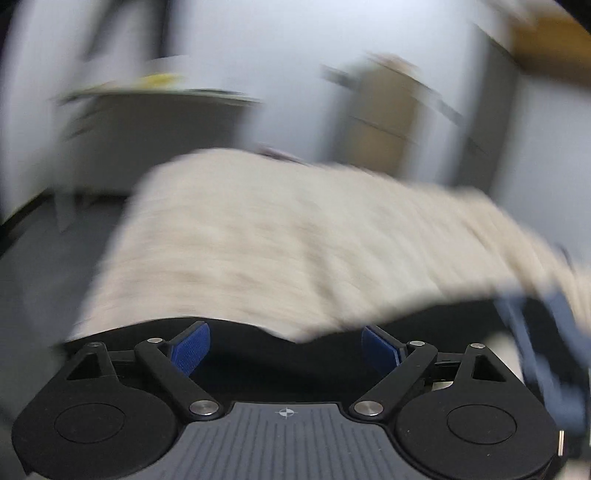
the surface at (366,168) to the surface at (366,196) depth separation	2.5 feet.
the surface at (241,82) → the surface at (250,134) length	1.0 feet.
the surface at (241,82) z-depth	4.1 feet.
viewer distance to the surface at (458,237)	1.7 feet.
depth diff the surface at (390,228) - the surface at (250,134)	-3.3 feet.
